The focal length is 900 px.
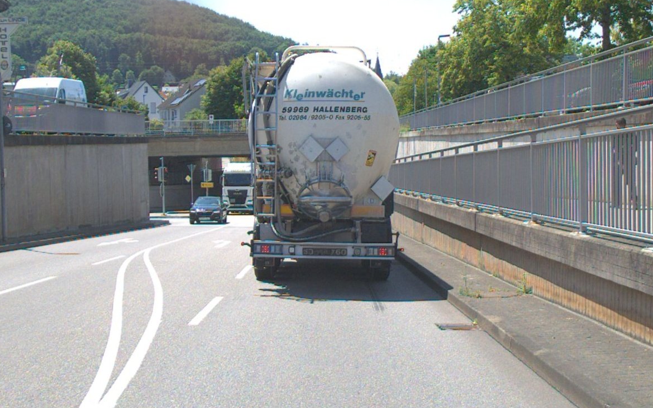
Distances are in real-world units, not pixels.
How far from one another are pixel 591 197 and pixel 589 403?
4.38 meters

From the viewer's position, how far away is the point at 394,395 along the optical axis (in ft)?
23.1

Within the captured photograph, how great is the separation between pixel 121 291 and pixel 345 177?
13.0 ft

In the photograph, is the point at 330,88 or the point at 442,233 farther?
the point at 442,233

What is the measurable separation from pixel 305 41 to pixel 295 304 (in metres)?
4.25

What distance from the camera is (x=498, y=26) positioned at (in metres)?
48.0

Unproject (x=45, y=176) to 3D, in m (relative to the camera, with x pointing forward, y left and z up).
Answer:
(31.38, 9.80, 0.92)

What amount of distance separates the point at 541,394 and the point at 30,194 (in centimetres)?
2554

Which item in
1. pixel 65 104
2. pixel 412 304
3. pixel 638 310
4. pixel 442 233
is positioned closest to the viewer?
pixel 638 310

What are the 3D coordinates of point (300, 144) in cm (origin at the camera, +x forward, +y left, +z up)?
(1409, 40, 89)

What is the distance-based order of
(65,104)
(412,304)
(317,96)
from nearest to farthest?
(412,304)
(317,96)
(65,104)

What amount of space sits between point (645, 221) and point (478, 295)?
4216mm

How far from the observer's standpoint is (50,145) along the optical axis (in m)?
31.8

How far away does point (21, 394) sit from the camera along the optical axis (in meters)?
6.97

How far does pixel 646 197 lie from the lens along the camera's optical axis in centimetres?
872

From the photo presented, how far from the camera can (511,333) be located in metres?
9.46

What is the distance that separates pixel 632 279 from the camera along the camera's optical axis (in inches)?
340

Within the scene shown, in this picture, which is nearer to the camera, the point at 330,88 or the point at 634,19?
the point at 330,88

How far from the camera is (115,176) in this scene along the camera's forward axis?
139 feet

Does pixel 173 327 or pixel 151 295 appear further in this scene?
pixel 151 295

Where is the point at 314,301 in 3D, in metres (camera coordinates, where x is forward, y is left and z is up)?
(13.28, 0.18, -1.38)

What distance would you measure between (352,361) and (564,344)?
6.63 feet

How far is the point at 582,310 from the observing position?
10.6 m
